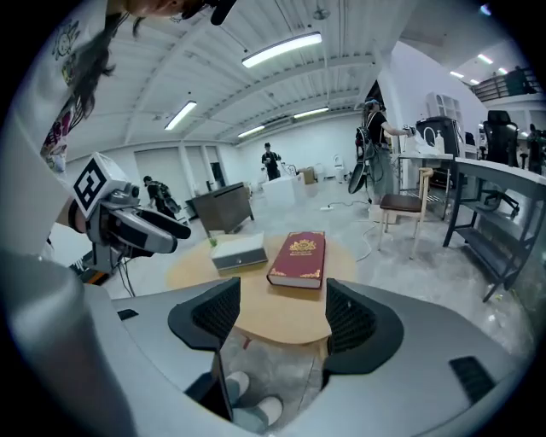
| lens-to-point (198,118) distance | 2.65m |
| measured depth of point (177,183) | 3.44m |
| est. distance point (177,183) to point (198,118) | 2.08m |
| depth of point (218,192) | 1.64m |
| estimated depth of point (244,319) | 0.30m |
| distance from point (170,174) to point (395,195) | 5.14m |
